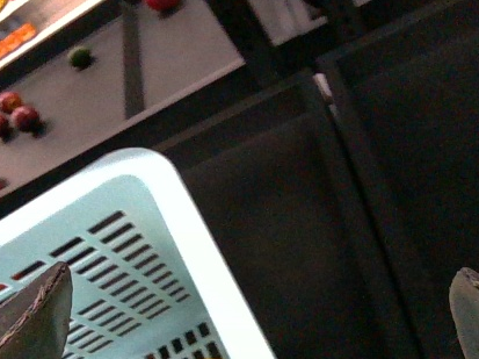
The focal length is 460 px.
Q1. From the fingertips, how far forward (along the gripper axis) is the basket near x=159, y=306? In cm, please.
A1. 21cm from the fingertips.

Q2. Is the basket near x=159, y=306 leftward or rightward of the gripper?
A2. Left, judging by the image.

